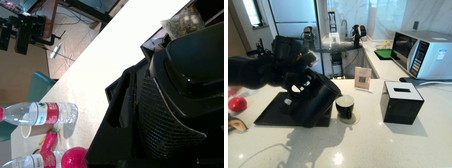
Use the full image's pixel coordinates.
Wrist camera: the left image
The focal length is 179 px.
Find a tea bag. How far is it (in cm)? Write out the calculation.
Location: (183, 23)
Opposite edges: (166, 32), (200, 16)
Span in the image = sqrt((200 - 166)**2 + (32 - 16)**2) = 38 px
Physical span ~ 4.9 cm
Depth = focal length * physical span / span in the image = 179 * 4.9 / 38 = 23.1 cm
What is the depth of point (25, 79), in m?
2.454
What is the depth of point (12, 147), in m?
0.891
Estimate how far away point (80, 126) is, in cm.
55.0
